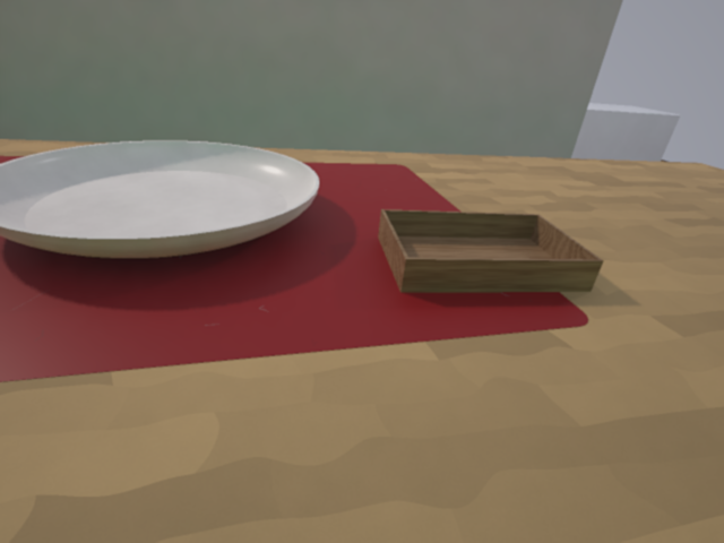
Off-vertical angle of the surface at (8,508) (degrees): 90
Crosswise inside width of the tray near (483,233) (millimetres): 69
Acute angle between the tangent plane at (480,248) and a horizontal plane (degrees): 0
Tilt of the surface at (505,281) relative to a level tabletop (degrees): 90
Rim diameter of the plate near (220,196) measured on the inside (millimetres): 209
